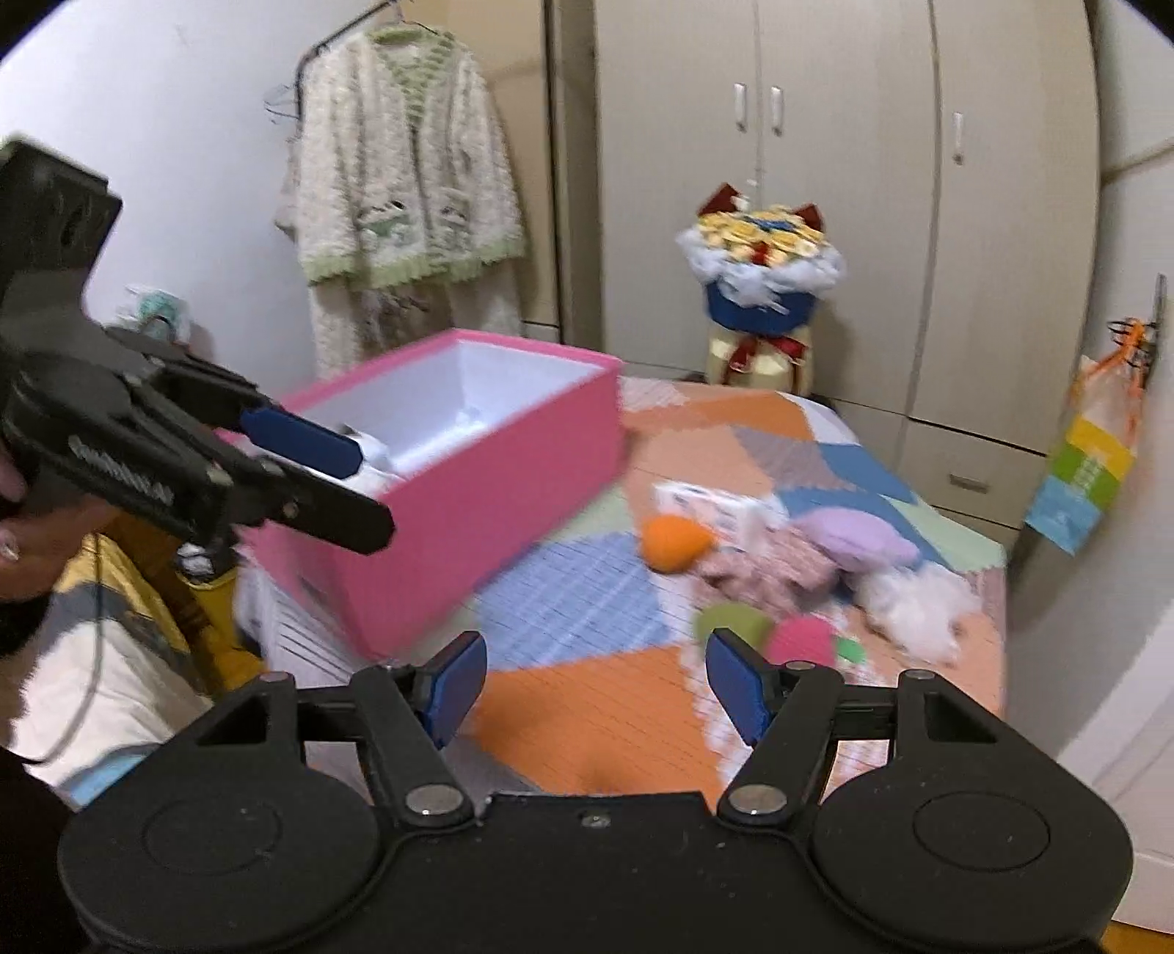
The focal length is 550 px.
**Question:** If the plush toy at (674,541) were in the middle of the frame, which direction, left or right, would the camera turn to put the purple plush there instead?
**Answer:** Right

**Question:** If this photo were rotated 180 degrees, which side of the purple plush would the plush toy be on: left or right?
**Answer:** Right

